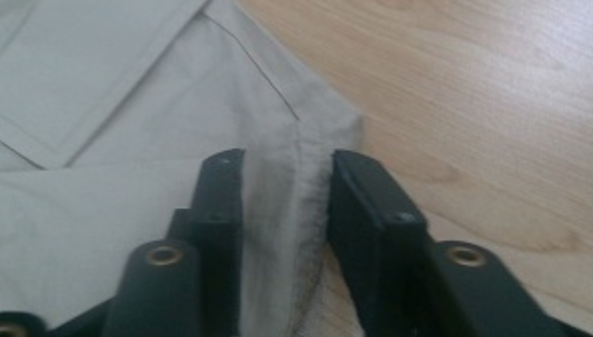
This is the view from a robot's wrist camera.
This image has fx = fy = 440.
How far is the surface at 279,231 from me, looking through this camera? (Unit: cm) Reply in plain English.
The depth at the surface at 279,231 is 8.8 cm.
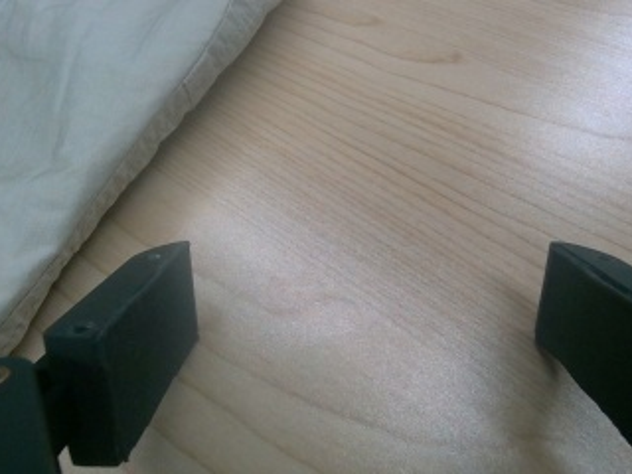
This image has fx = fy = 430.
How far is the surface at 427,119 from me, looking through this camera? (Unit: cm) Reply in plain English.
The depth at the surface at 427,119 is 13.2 cm.
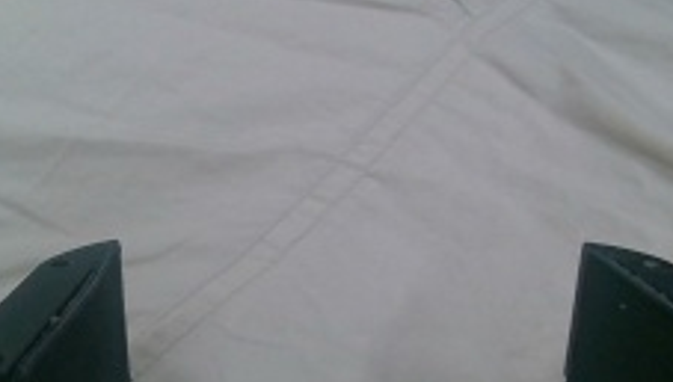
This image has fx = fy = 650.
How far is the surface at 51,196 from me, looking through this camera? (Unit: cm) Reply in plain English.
The depth at the surface at 51,196 is 12.4 cm.
